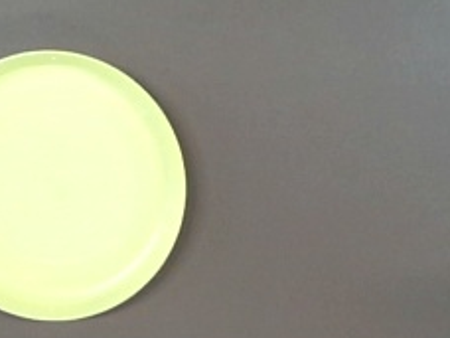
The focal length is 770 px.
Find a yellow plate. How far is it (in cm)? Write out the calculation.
Location: (50, 188)
Edge pixels: (52, 50), (52, 319)
Apparent size = 319 - 50 = 269 px
Real size ≈ 18.4 cm
Distance from the camera = focal length · real size / apparent size = 770 · 18.4 / 269 = 52.7 cm
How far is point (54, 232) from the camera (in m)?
0.538
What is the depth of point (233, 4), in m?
0.512
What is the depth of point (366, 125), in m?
0.523
